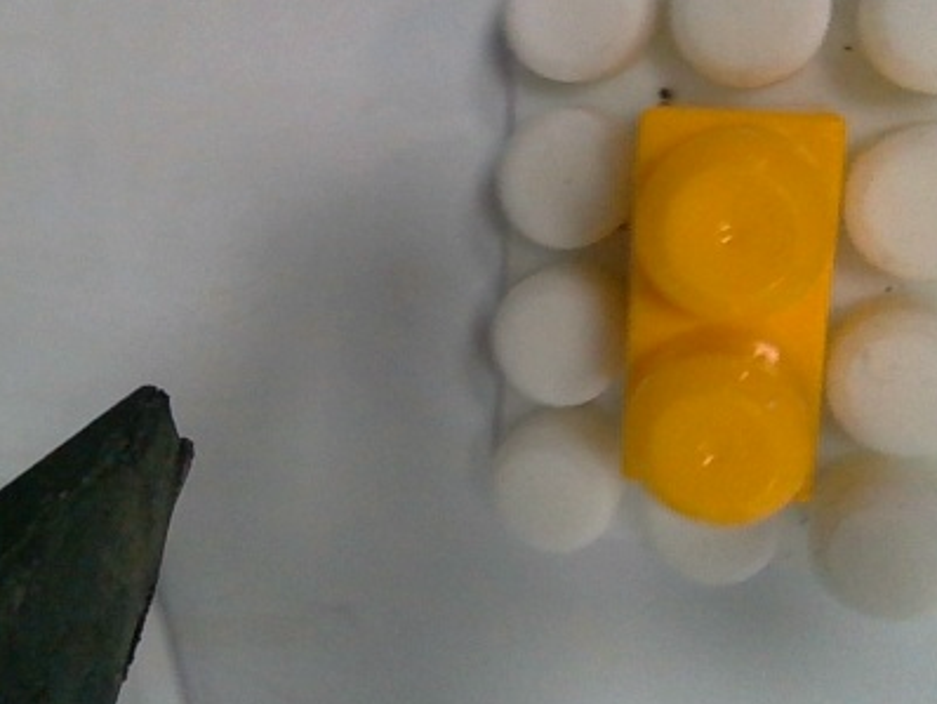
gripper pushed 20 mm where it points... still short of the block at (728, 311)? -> yes
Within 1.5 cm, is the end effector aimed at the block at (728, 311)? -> no
